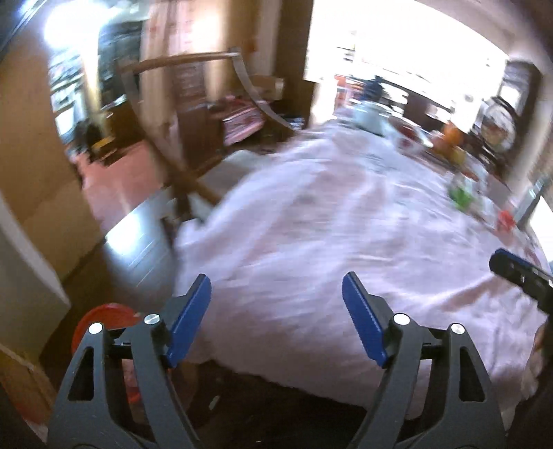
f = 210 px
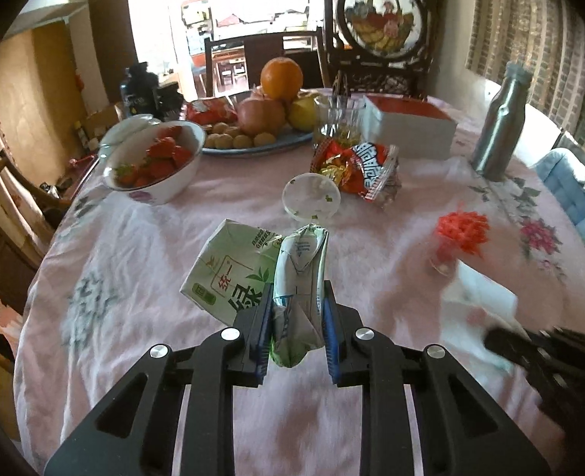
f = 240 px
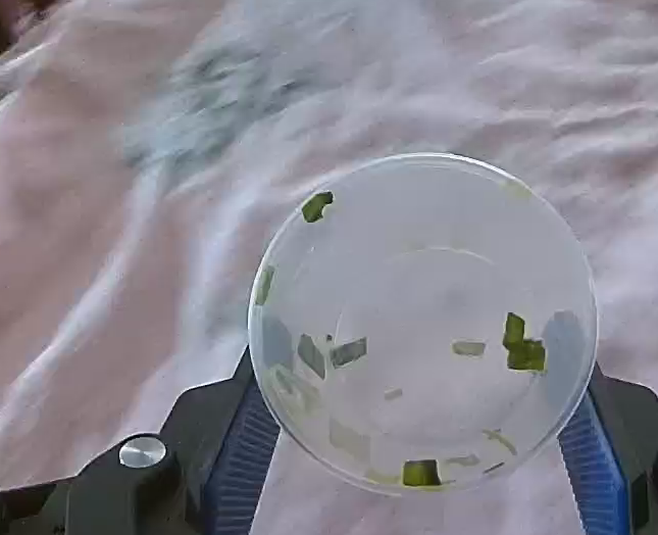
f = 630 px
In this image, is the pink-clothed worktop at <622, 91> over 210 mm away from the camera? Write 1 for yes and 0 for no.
1
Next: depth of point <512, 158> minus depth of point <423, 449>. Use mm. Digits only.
167
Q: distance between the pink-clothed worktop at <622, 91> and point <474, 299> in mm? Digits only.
235
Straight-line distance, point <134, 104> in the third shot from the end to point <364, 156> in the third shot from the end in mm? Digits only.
581
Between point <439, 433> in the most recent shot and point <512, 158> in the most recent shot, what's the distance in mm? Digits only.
192
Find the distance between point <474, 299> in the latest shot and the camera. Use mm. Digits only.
97
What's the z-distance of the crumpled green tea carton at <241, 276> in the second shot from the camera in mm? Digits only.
130
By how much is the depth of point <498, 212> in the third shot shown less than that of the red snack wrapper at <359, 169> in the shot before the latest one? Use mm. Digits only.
148
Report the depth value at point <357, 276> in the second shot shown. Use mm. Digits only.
202
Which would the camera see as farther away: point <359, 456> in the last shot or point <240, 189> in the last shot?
point <240, 189> in the last shot
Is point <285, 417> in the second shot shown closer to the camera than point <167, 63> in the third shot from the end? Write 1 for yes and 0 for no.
1
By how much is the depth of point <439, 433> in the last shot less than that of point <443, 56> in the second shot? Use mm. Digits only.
901
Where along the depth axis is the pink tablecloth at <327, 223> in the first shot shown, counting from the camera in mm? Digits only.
244
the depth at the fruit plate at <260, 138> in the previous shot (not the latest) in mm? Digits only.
326
